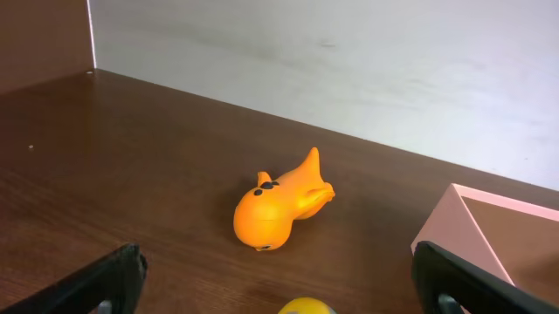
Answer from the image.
* **forward distance from the gripper tips along the gripper's pointing direction to the orange fish-like toy:** 6.6 in.
